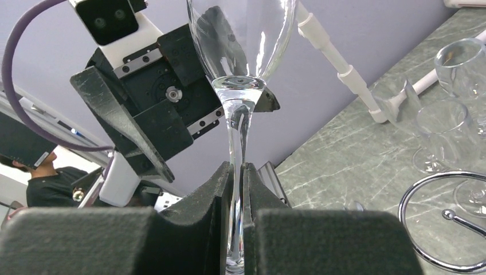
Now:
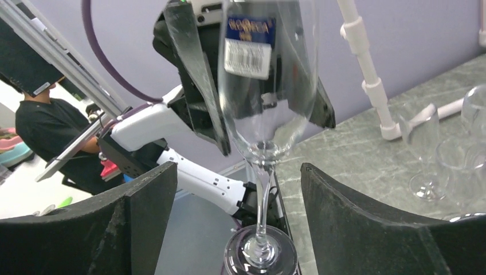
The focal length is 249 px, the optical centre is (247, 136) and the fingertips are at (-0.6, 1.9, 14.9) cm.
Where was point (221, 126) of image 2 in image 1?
[158, 159]
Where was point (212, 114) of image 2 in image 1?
[147, 154]
